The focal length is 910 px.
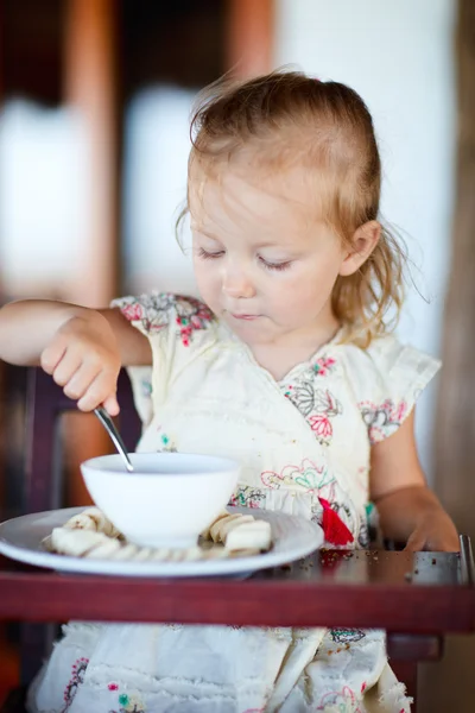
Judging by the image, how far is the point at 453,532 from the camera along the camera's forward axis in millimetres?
1176

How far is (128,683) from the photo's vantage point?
101cm

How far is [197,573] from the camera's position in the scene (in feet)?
2.43

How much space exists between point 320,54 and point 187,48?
0.45 m

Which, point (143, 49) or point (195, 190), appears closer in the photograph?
point (195, 190)

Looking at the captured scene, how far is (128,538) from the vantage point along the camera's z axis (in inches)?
33.8

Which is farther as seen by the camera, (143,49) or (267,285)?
(143,49)

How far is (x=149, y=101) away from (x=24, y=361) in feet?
5.51

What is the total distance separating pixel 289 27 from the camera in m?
2.49

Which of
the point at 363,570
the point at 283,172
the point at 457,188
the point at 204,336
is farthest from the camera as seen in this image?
the point at 457,188

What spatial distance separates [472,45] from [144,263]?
1102mm

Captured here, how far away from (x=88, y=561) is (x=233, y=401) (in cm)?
57

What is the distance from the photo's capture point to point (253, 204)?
1.10 metres

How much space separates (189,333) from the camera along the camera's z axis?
1360 millimetres

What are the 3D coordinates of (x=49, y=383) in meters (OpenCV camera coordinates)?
(-0.28, 0.04, 1.35)

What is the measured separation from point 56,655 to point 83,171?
183 cm

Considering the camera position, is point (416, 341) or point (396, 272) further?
point (416, 341)

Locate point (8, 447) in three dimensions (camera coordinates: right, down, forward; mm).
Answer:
(-672, 267, 2678)

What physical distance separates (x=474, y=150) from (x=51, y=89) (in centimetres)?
121

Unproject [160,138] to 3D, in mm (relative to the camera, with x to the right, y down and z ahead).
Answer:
(-229, -651, 2721)

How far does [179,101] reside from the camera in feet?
8.81

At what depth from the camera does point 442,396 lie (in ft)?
7.76

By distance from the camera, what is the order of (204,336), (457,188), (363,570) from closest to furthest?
1. (363,570)
2. (204,336)
3. (457,188)
